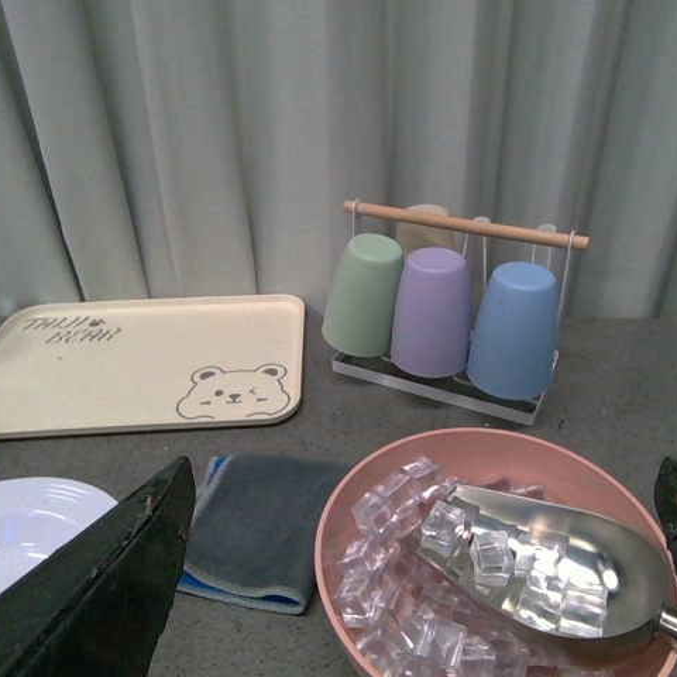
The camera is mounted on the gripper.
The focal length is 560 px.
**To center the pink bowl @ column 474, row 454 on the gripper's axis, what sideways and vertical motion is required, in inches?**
2.7 in to the right and 7.8 in down

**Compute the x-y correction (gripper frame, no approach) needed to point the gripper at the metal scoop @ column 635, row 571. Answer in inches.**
5.3 in to the right and 7.2 in down

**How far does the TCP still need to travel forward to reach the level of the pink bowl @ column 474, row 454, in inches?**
Around 9.1 in

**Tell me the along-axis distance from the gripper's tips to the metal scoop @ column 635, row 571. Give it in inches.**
Around 4.7 in

